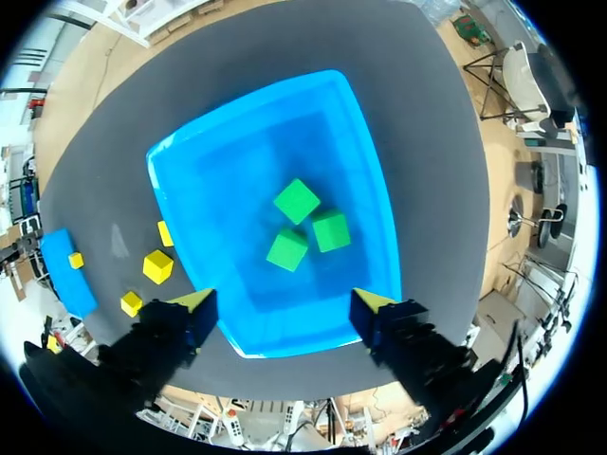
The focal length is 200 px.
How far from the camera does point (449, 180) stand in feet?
0.604

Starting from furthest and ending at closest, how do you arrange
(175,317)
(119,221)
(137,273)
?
1. (137,273)
2. (119,221)
3. (175,317)

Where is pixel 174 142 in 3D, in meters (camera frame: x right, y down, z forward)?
(-0.090, -0.061, 0.127)

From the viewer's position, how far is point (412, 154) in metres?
0.183

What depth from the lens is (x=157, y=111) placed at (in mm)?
189

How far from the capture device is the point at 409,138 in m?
0.179

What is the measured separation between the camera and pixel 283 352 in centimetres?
17.2

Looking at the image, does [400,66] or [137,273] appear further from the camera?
[137,273]

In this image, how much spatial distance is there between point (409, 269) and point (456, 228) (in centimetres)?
8.8

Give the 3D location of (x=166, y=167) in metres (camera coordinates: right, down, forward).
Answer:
(-0.112, -0.048, 0.150)

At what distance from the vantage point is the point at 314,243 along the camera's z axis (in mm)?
209

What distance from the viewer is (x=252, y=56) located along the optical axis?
168mm

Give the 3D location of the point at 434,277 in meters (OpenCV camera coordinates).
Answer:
(0.196, 0.077, 0.216)

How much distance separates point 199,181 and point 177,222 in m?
0.062

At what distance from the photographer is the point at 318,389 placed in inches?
11.38

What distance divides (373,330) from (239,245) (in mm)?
172

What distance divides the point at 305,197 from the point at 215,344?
285mm

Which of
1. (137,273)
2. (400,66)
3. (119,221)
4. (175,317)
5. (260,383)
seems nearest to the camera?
(175,317)

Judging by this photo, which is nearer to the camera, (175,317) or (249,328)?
(175,317)

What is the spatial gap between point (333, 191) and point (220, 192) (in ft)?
0.384

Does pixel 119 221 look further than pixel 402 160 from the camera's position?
Yes

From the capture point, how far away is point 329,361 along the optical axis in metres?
0.264
